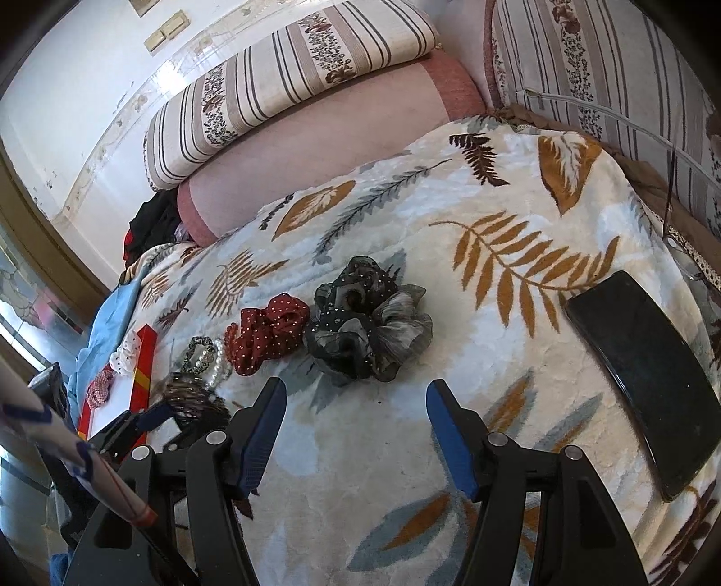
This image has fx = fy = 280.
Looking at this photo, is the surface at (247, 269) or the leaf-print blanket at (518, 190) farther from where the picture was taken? The surface at (247, 269)
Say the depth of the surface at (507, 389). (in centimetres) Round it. Roughly 15 centimetres
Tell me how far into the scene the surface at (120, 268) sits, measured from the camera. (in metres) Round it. Roughly 1.04 metres
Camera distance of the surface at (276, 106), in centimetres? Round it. Roughly 42 centimetres
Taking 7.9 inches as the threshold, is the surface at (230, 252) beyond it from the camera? Yes
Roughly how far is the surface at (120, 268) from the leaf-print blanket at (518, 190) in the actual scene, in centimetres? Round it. Roughly 162 centimetres
